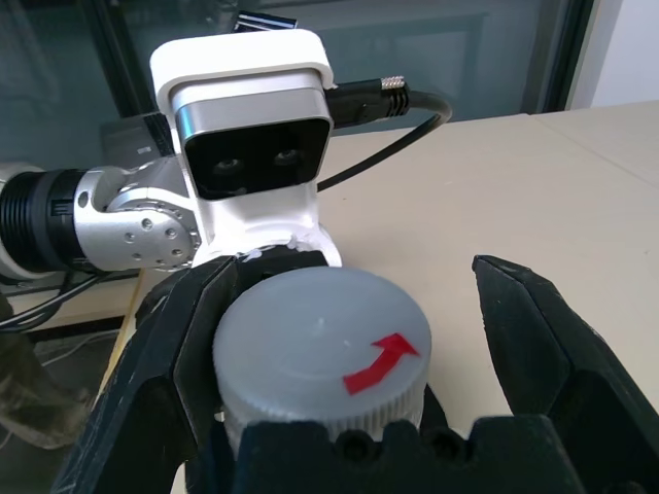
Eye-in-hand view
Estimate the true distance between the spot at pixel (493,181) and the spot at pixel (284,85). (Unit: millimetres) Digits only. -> 435
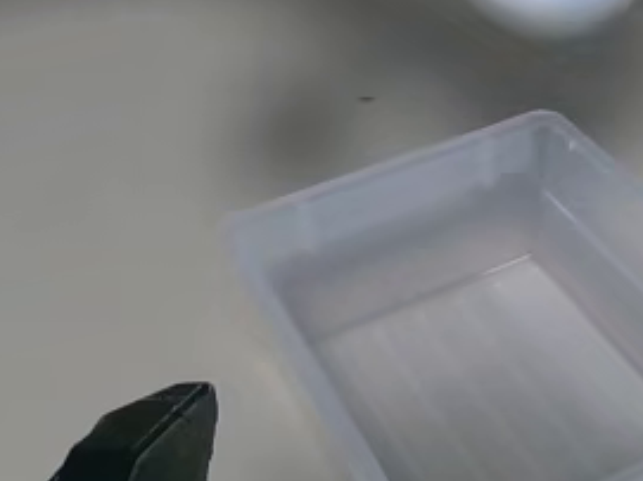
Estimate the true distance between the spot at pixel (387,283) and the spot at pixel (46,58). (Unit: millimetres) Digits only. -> 196
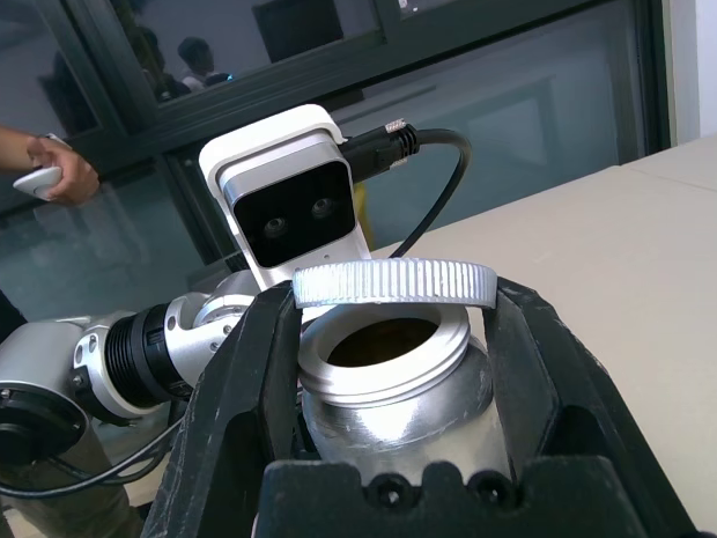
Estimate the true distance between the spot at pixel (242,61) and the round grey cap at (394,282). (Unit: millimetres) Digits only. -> 975
